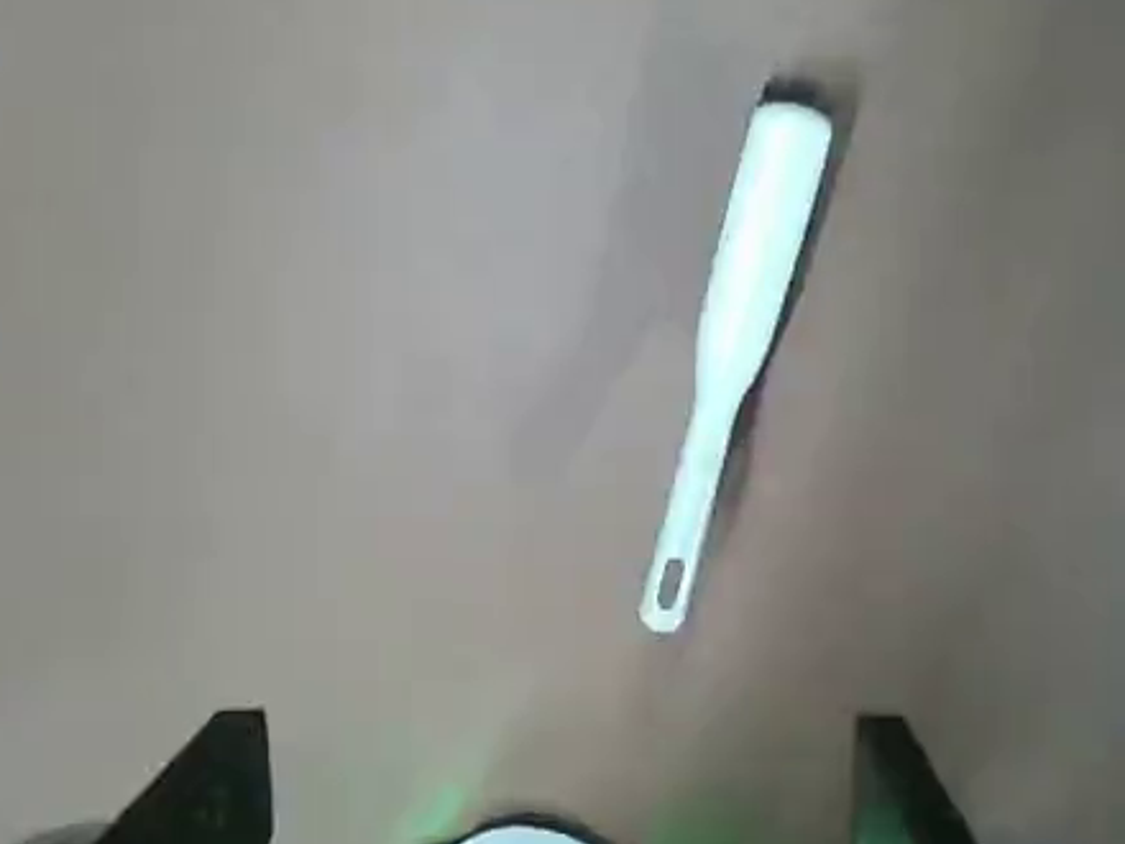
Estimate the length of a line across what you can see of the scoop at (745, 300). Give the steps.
Actual size ≈ 27.6 cm
Endpoints: (656, 633), (798, 104)
Size in pixels = √((798 - 656)² + (633 - 104)²) = 548 px
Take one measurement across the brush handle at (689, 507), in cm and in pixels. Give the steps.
Actual size ≈ 12.3 cm
Endpoints: (657, 633), (716, 408)
Size in pixels = √((716 - 657)² + (633 - 408)²) = 233 px
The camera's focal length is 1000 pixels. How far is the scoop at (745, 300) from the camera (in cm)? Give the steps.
Distance = focal length × actual size / size in pixels = 1000 × 27.6 / 548 = 50.4 cm
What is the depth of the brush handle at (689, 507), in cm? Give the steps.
Distance = focal length × actual size / size in pixels = 1000 × 12.3 / 233 = 52.8 cm
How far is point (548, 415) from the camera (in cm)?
58.7
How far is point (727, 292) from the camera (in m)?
0.492
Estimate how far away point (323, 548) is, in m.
0.639
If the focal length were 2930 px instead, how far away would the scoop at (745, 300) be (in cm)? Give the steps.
Distance = focal length × actual size / size in pixels = 2930 × 27.6 / 548 = 147.6 cm
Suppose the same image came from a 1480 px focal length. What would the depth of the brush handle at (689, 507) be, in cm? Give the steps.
Distance = focal length × actual size / size in pixels = 1480 × 12.3 / 233 = 78.1 cm
